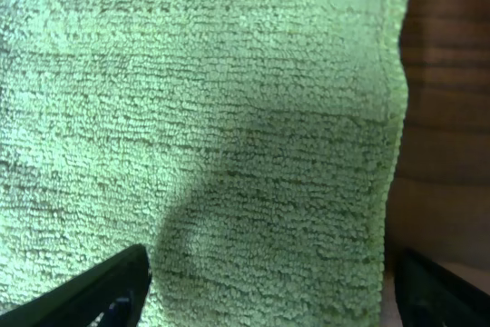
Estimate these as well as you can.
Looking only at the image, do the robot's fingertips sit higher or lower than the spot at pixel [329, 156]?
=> In the image, the robot's fingertips appear lower than the spot at pixel [329, 156].
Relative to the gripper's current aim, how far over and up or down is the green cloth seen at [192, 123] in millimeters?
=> That's 28 millimeters to the left and 40 millimeters up.
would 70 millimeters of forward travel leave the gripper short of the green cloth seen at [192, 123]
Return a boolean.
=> False
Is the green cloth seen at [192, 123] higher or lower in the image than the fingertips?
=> In the image, the green cloth seen at [192, 123] appears higher than the fingertips.
